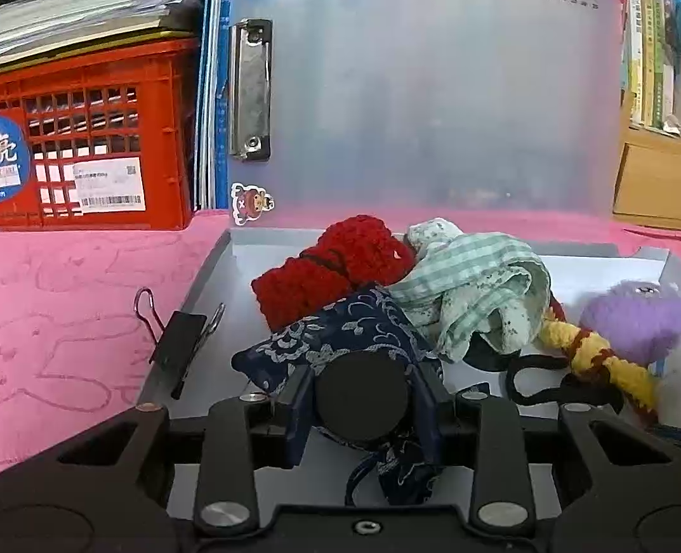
Between the point at column 70, row 474 and the point at column 461, row 68, the one more in the foreground is the point at column 70, row 474.
The distance between the lens and the point at column 644, row 496 is 5.5 cm.
Measured point to point, the point at column 624, row 385 and the point at column 103, row 116 are 37.9 cm apart.
From the viewpoint of this photo, the point at column 624, row 385 is 18.3 cm away.
